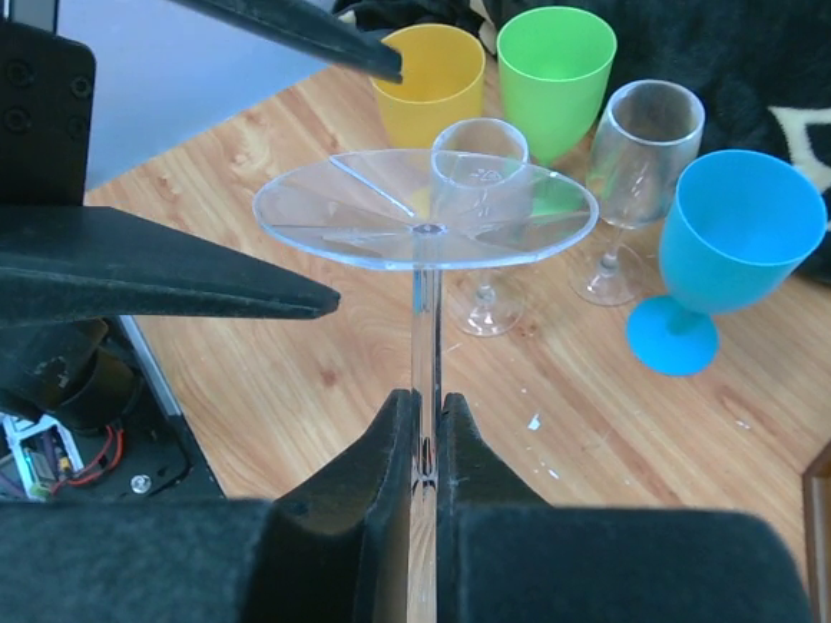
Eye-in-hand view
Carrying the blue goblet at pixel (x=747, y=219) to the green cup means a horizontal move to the left in the frame.
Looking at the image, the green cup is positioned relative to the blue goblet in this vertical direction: up.
